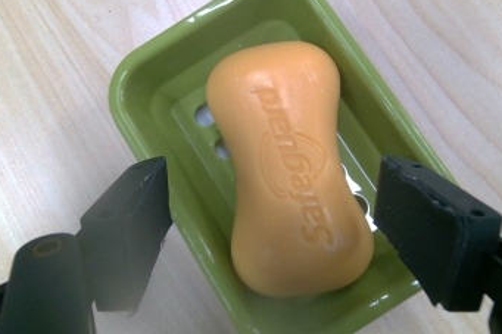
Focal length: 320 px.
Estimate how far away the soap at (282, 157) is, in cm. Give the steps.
True size ≈ 9.2 cm
Edges: (259, 45), (312, 294)
Size in pixels = √((312 − 259)² + (294 − 45)²) = 255 px
Distance = focal length × true size ÷ size in pixels = 320 × 9.2 ÷ 255 = 11.5 cm
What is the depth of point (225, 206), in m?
0.140
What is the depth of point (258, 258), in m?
0.111
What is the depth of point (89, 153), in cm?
15.6
